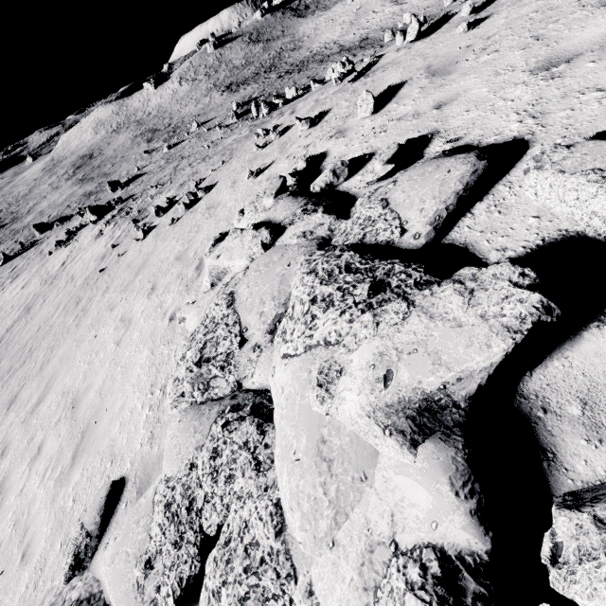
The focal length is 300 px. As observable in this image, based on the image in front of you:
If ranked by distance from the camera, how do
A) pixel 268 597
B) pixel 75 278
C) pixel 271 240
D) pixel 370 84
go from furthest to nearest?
pixel 75 278 → pixel 370 84 → pixel 271 240 → pixel 268 597

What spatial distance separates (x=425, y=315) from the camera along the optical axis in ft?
7.00

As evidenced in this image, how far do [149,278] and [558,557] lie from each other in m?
9.39

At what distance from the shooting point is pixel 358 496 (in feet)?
6.40

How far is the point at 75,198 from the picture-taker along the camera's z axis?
4650cm

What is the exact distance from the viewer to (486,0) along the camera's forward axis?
21.8ft

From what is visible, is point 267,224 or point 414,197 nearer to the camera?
point 414,197

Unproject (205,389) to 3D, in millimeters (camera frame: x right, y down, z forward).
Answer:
(-1234, 1102, 3854)

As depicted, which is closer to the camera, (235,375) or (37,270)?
(235,375)

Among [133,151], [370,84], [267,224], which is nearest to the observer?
[267,224]

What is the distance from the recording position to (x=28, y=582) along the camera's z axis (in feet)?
13.9

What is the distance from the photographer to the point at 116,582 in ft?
9.71

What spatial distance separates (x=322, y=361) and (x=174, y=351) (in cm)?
358

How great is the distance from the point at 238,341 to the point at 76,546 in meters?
3.30

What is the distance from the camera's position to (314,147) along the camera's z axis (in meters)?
7.02

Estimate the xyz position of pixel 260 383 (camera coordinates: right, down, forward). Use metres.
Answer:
(-0.48, 0.92, 3.44)

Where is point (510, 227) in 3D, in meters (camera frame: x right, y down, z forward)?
(1.84, -0.67, 2.69)

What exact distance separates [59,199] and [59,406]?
6020 centimetres

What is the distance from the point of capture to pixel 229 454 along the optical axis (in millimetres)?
2861

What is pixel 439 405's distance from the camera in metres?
1.97

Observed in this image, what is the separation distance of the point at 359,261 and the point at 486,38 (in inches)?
205

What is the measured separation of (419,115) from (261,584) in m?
6.12
